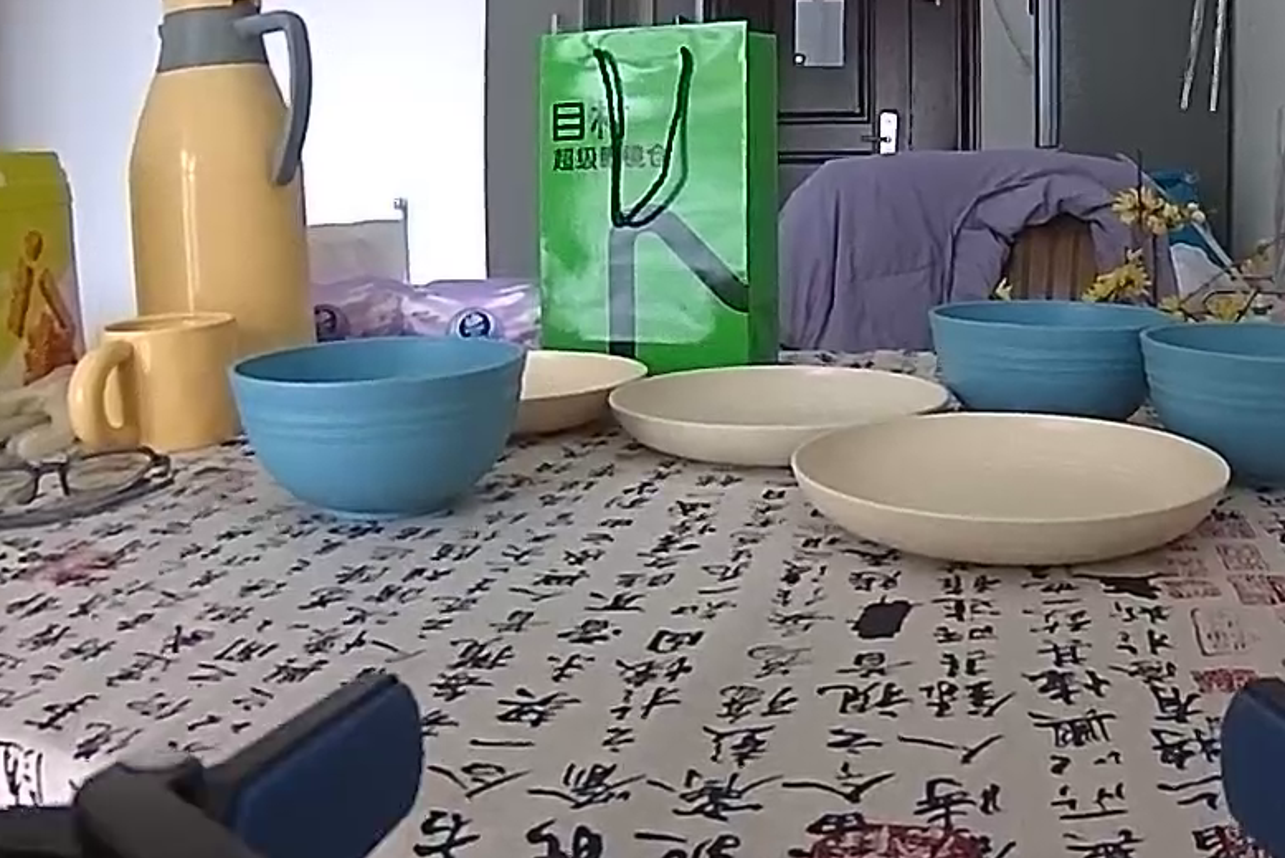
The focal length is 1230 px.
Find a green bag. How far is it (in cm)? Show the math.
Position in the image: (661, 116)
Opposite edges: (540, 196), (777, 196)
Apparent size = 777 - 540 = 237 px
Actual size ≈ 19.2 cm
Distance = focal length * actual size / apparent size = 1230 * 19.2 / 237 = 99.6 cm
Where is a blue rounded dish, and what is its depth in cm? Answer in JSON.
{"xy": [1009, 356], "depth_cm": 70.3}
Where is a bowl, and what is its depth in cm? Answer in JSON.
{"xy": [369, 424], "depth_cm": 52.3}
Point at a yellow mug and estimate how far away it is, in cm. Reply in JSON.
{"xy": [147, 386], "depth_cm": 69.2}
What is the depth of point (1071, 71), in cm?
348.5
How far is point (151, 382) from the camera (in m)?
0.692
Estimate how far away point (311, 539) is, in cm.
53.1
